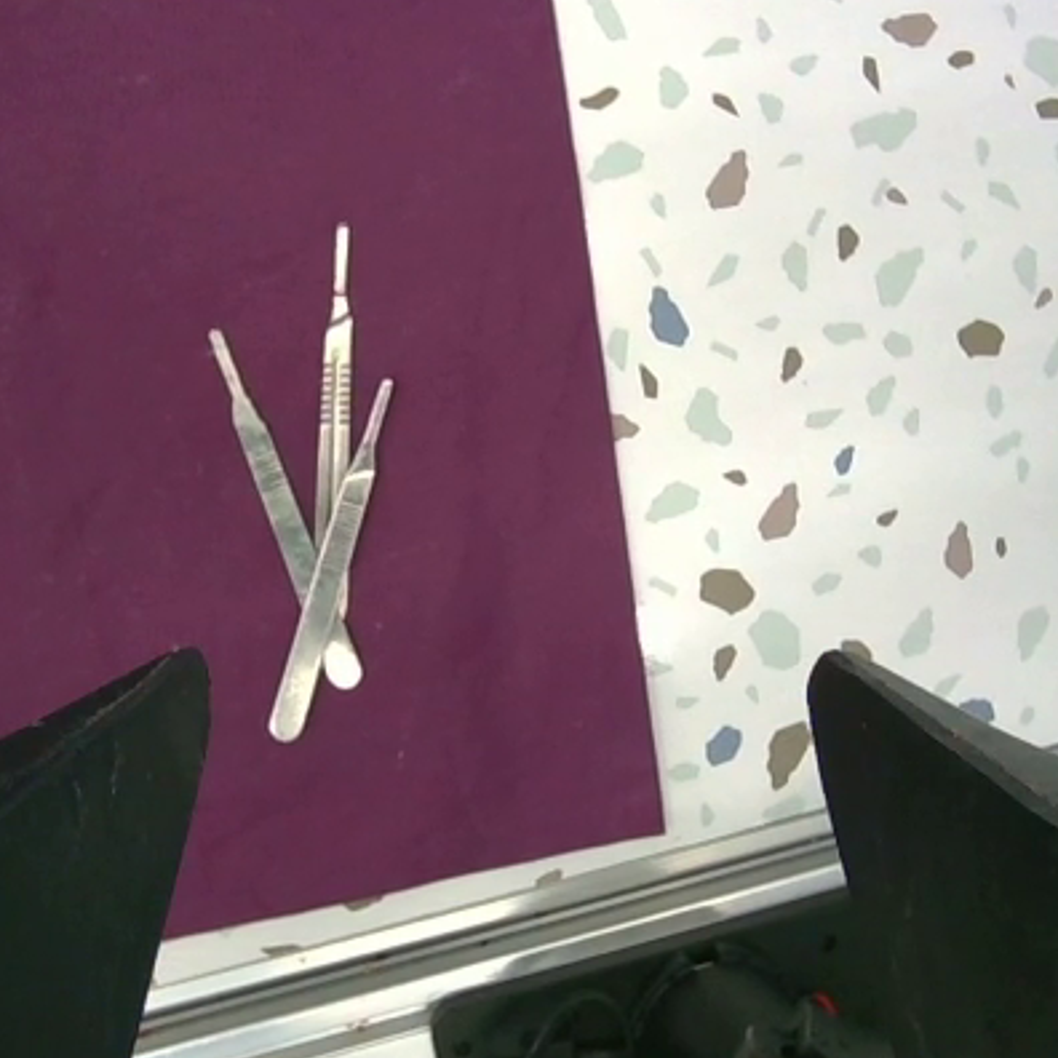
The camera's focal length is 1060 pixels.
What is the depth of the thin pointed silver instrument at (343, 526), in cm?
35.4
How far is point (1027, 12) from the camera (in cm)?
38.3
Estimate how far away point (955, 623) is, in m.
0.400
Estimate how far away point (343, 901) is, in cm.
36.4
